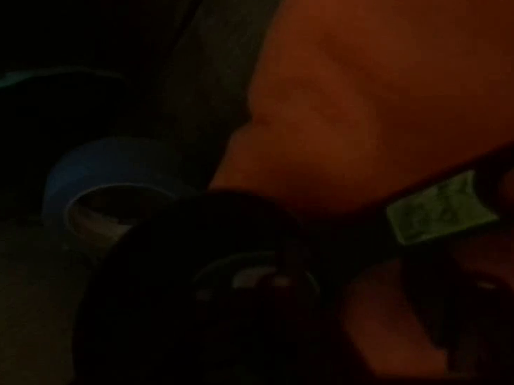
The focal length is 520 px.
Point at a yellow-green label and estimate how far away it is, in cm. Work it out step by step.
Position in the image: (441, 211)
Endpoints: (394, 231), (477, 197)
Apparent size = sqrt((477 - 394)^2 + (231 - 197)^2) = 90 px
Actual size ≈ 2.5 cm
Depth = focal length * actual size / apparent size = 520 * 2.5 / 90 = 14.4 cm
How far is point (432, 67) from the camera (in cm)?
15.3
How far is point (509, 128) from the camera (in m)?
0.15
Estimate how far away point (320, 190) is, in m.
0.18
